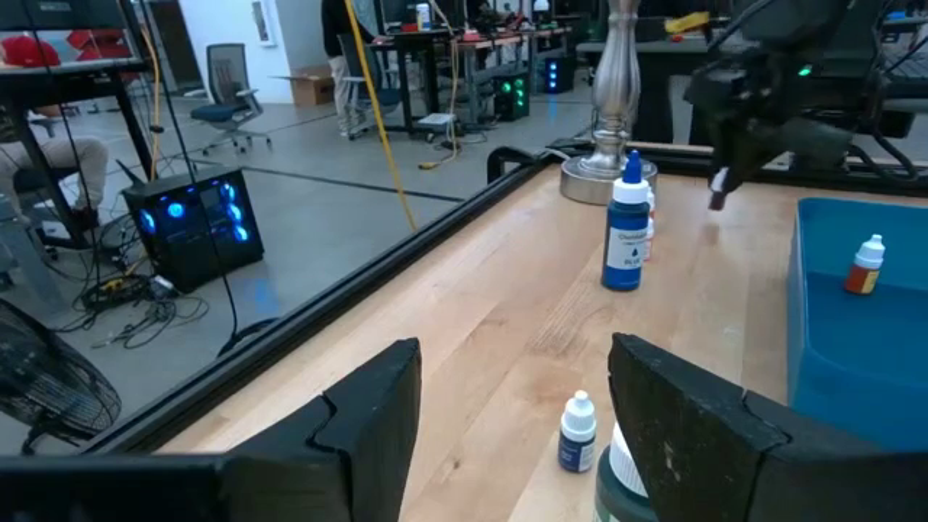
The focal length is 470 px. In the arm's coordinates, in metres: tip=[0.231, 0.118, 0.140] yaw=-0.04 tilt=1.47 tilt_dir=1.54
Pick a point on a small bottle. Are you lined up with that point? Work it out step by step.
Small bottle: pixel (867, 260)
Where the gripper would land if it went straight down: below the image
Gap right in the image ~ 0.301 m
Gap up in the image ~ 0.246 m
Image right, in the arm's axes = (cos(yaw), sin(yaw)) = (cos(-0.04), sin(-0.04)) = (0.999, -0.040)
Image up, in the arm's axes = (-sin(yaw), cos(yaw)) = (0.040, 0.999)
Move = gap right * image right + gap up * image up = 0.301 * (0.999, -0.040) + 0.246 * (0.040, 0.999) = (0.311, 0.234) m
Target = tip + move = (0.231, 0.118) + (0.311, 0.234) = (0.542, 0.352) m
Distance to move = sqrt(0.311**2 + 0.234**2) = 0.389 m
Lined up (within 0.02 m)? 0.389 >= 0.02, so no
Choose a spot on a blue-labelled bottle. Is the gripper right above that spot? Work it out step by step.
Blue-labelled bottle: pixel (627, 224)
Where the gripper would land if it went straight down: below the image
Gap right in the image ~ 0.115 m
Gap up in the image ~ 0.273 m
Image right, in the arm's axes = (cos(yaw), sin(yaw)) = (cos(-0.04), sin(-0.04)) = (0.999, -0.040)
Image up, in the arm's axes = (-sin(yaw), cos(yaw)) = (0.040, 0.999)
Move = gap right * image right + gap up * image up = 0.115 * (0.999, -0.040) + 0.273 * (0.040, 0.999) = (0.126, 0.268) m
Target = tip + move = (0.231, 0.118) + (0.126, 0.268) = (0.357, 0.386) m
Distance to move = sqrt(0.126**2 + 0.268**2) = 0.296 m
Lined up (within 0.02 m)? 0.296 >= 0.02, so no
